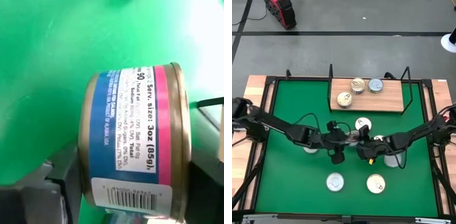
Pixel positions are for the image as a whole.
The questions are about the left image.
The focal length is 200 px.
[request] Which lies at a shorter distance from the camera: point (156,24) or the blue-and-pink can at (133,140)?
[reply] the blue-and-pink can at (133,140)
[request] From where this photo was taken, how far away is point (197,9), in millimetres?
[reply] 348 millimetres
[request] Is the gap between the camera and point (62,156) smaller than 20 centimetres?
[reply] yes
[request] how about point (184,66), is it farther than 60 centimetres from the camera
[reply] no
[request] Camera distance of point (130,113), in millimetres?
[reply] 86 millimetres
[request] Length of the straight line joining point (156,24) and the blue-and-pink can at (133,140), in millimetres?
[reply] 214 millimetres
